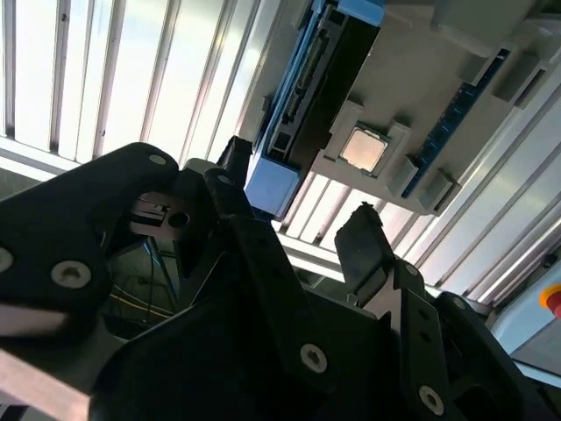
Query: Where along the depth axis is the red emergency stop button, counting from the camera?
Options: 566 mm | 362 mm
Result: 362 mm
